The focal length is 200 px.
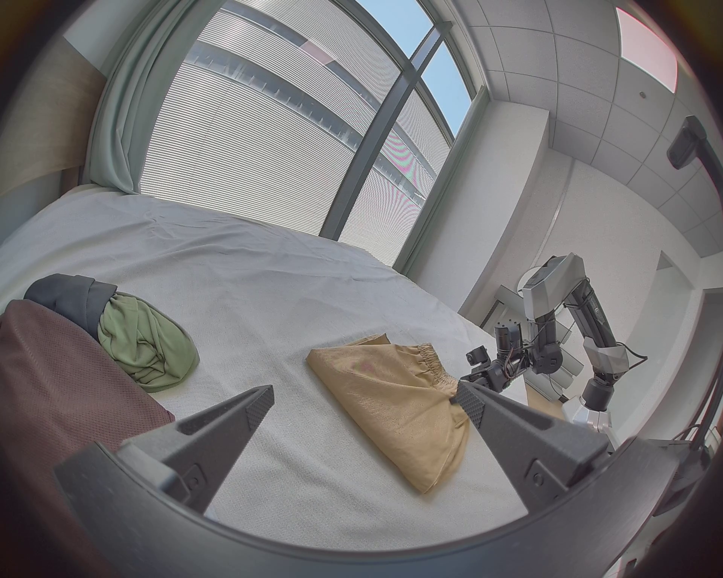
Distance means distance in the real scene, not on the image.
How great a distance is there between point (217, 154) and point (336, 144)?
2.601 feet

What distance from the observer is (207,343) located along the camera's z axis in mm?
219

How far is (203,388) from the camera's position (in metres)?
0.167

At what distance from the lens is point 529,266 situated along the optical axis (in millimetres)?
2002

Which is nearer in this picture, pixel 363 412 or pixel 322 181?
pixel 363 412

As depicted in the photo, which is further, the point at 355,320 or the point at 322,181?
the point at 322,181

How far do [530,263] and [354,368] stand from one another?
2803 mm

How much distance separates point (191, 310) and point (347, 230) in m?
1.462

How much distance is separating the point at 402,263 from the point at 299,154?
1475 mm

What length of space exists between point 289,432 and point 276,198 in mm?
1297

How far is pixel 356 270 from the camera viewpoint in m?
0.944

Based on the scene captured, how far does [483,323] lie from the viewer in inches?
89.42

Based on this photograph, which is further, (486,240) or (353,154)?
(486,240)

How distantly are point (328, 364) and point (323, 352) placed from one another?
0.019 metres

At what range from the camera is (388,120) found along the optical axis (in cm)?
118.0

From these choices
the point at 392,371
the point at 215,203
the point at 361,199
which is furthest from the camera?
the point at 361,199

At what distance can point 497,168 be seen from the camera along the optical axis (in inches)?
64.11

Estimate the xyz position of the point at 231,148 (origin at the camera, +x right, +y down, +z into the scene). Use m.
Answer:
(-0.687, -0.750, 0.770)

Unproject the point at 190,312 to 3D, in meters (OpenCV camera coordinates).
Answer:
(-0.267, 0.035, 0.243)

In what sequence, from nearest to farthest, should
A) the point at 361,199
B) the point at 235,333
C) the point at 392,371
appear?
1. the point at 235,333
2. the point at 392,371
3. the point at 361,199

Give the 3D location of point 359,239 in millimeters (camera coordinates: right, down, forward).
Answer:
(-22, -451, 1741)

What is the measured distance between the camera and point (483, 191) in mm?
1739

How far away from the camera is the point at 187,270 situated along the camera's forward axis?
1.035 feet
